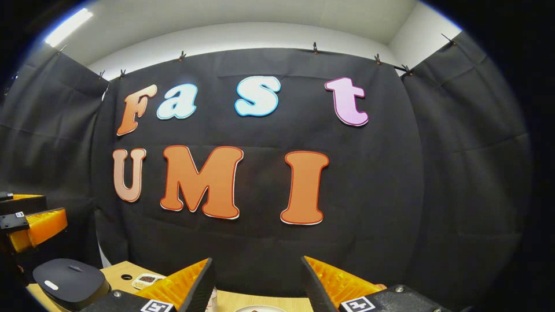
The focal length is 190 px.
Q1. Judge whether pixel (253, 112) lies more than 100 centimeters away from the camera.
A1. No.

